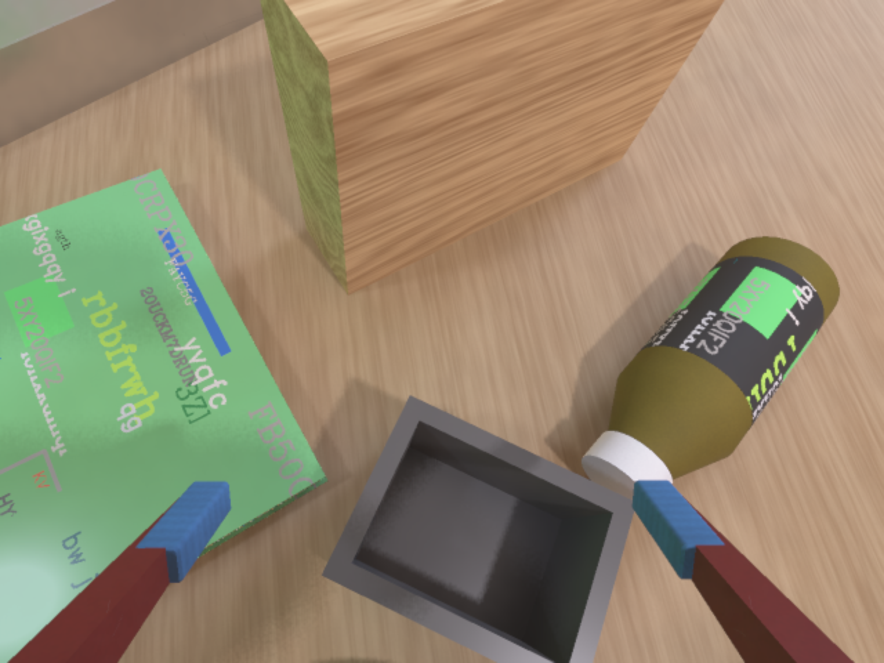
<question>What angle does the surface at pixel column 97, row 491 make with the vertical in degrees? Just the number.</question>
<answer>90</answer>
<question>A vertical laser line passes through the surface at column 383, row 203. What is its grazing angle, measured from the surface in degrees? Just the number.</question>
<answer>0</answer>
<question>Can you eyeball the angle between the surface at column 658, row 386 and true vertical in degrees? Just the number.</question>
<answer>44</answer>
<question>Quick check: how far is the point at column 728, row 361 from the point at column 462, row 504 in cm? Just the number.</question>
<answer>11</answer>
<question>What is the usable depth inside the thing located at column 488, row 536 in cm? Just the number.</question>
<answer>5</answer>
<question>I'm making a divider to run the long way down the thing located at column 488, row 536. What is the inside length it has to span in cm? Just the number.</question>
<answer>7</answer>
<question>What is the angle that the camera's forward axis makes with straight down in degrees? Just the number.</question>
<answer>23</answer>
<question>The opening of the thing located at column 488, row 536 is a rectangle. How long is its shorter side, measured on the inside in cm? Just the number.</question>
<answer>5</answer>
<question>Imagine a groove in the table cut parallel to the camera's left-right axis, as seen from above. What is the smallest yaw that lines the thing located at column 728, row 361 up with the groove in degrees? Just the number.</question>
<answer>46</answer>
